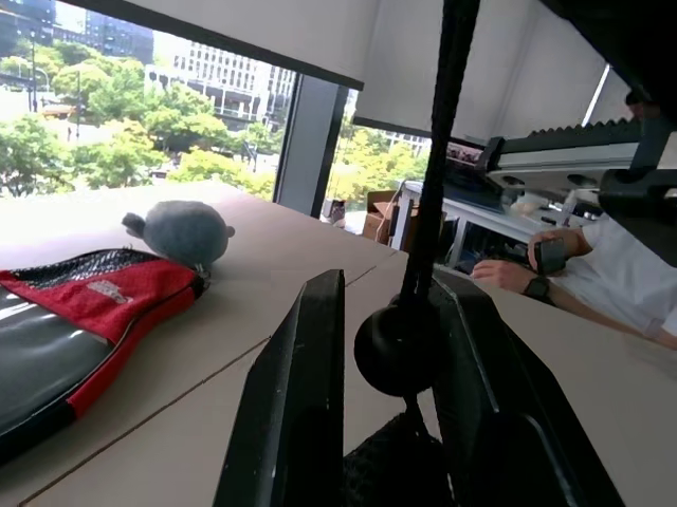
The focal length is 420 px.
Checking: how far is the surface at (206, 368) from my camera right now? (Unit: centimetres) Return JSON.
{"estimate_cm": 29.9}
Can you see whether the smooth round plastic-looking toggle at pixel (394, 350) or the surface at (183, 440) is farther from the camera? Return JSON.
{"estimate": "surface at (183, 440)"}
Can you tell me which is farther away, the surface at (221, 383) or the surface at (597, 286)? Return JSON.
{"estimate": "surface at (597, 286)"}
